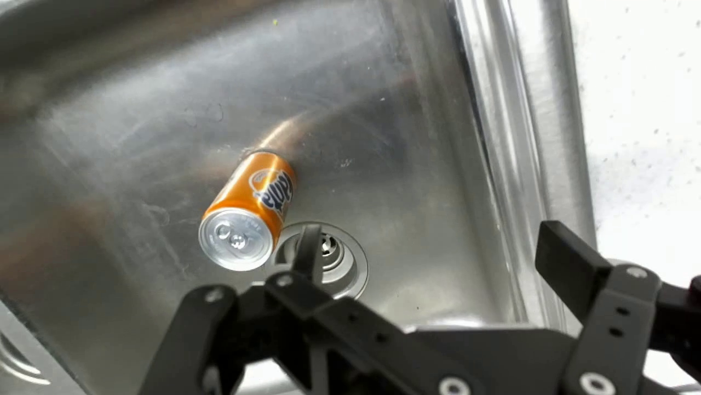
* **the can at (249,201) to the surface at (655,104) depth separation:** 7.4 centimeters.
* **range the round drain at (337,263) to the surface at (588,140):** 29.1 centimeters.
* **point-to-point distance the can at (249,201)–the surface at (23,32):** 20.7 centimeters.
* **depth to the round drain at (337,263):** 44.8 centimeters.
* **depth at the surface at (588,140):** 22.3 centimeters.
